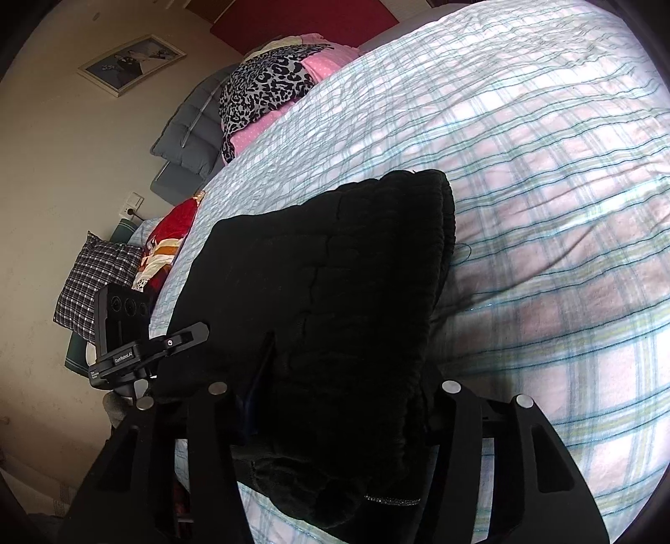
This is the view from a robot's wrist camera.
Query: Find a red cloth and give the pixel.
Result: (171,226)
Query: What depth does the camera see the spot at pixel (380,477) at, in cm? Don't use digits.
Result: seven centimetres
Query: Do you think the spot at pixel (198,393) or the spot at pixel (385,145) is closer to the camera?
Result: the spot at pixel (198,393)
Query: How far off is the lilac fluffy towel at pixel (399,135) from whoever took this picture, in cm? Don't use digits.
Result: no lilac fluffy towel in view
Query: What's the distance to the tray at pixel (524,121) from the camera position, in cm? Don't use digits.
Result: not in view
